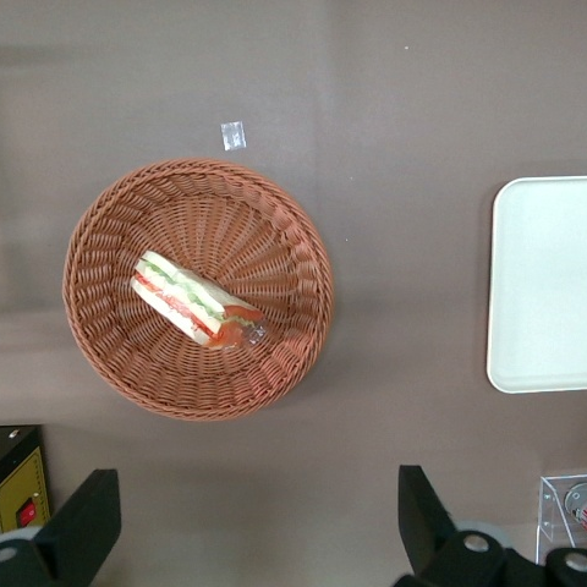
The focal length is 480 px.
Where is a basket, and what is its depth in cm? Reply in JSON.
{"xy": [116, 356], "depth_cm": 55.1}
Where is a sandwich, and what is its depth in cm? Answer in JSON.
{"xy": [195, 300], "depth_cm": 47.0}
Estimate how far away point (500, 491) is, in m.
0.631
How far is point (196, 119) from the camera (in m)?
0.537
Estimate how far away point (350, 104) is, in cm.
53.5
